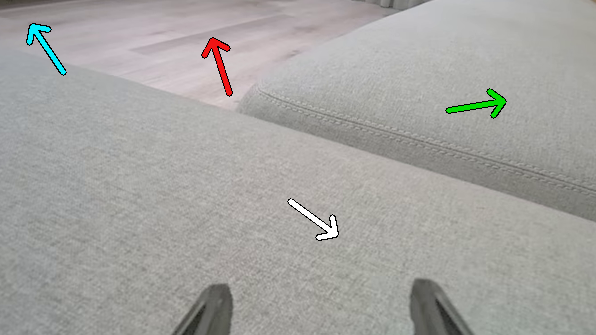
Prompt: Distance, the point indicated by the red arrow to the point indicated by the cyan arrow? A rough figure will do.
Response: ~710 millimetres

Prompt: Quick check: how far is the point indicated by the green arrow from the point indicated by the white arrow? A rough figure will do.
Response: ~348 millimetres

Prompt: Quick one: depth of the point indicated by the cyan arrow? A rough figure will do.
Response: ~1943 millimetres

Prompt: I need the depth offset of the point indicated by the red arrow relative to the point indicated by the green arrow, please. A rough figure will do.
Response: ~1618 millimetres

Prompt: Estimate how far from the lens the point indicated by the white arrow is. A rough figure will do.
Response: ~164 millimetres

